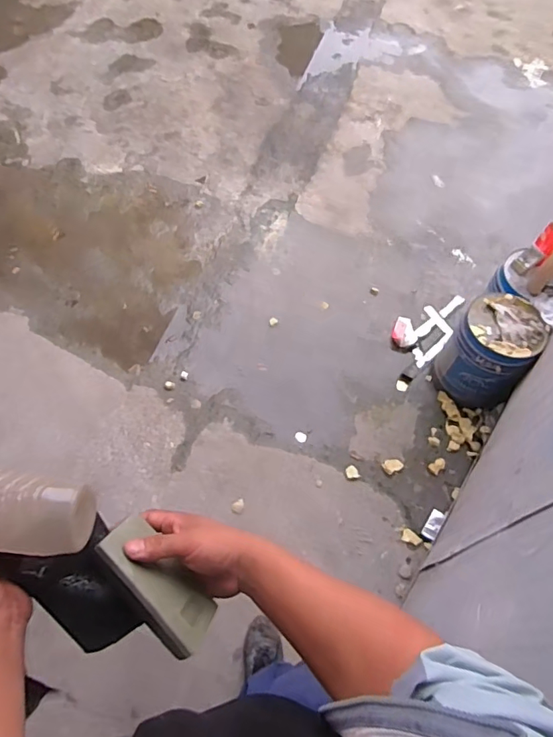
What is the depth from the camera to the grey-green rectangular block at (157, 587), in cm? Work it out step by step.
Edge pixels: (110, 531), (202, 640)
Actual span parallel to the image plane ~ 13.7 cm
Span in pixels = sqrt((202 - 110)**2 + (640 - 531)**2) = 143 px
Focal length ~ 490 px
Depth = focal length * actual span / span in pixels = 490 * 13.7 / 143 = 46.9 cm
